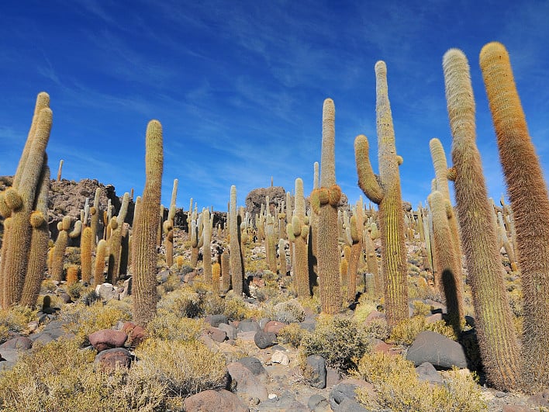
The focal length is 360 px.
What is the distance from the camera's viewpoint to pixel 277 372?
7.15m

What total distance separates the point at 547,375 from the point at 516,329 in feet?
7.86

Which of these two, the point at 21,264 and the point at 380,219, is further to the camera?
the point at 21,264

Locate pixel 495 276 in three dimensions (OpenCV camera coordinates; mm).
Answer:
(3638, 1162, 5773)

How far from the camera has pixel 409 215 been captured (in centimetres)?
5346

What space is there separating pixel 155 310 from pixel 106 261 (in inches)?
768

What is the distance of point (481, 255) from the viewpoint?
5.90 metres

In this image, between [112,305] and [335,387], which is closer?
[335,387]

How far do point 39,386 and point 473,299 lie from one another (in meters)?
6.53

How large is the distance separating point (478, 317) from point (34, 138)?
13.8m

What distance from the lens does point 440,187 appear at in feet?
38.0

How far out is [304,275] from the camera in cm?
1413

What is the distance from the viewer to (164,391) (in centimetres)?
497

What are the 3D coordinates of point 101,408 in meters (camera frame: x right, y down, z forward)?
(-1.93, 2.26, 4.05)

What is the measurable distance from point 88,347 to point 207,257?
1247 cm

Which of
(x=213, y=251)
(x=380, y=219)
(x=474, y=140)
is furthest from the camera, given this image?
(x=213, y=251)

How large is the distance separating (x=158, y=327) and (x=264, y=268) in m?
15.8

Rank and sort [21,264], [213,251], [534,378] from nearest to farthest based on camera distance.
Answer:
[534,378] < [21,264] < [213,251]

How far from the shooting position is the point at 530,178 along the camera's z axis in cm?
535

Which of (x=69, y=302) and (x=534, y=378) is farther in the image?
(x=69, y=302)

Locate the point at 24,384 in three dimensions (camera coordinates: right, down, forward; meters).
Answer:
(-2.98, 2.13, 4.36)

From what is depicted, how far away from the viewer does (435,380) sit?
593 centimetres

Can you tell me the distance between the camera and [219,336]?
9069 mm
